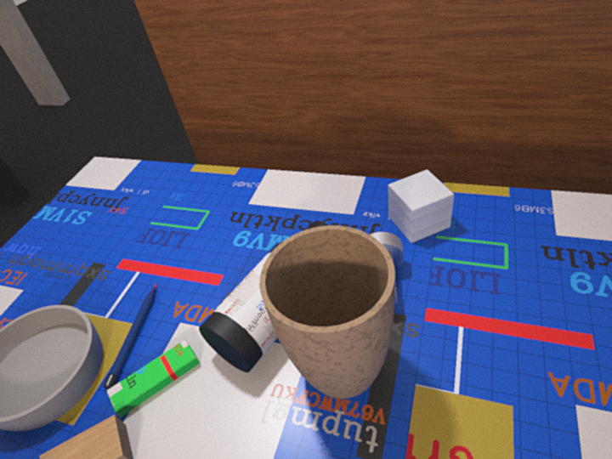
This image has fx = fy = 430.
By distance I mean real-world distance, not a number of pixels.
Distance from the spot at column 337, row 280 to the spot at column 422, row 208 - 0.119m
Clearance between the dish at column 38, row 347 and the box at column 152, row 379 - 0.021m
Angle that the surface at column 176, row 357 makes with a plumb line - 90°
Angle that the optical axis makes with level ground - 44°
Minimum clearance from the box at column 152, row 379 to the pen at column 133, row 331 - 0.004m
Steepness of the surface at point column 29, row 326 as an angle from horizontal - 84°
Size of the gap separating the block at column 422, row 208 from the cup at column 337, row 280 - 0.101m
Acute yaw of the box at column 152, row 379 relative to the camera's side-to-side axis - 36°
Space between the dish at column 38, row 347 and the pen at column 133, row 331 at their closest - 0.012m
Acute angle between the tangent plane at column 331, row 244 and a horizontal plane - 90°
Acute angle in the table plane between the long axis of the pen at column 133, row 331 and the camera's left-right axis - 82°
